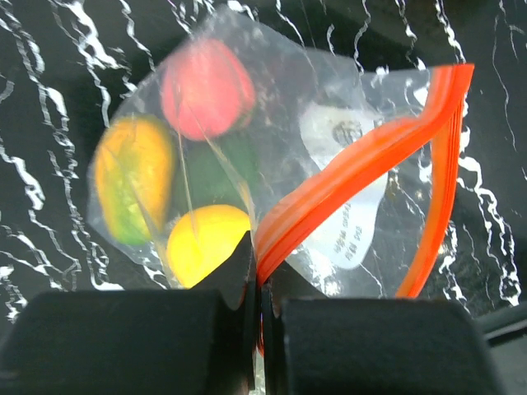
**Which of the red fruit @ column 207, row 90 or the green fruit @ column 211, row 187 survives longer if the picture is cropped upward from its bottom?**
the red fruit

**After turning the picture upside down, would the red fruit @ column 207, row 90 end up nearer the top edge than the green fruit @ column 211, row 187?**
no

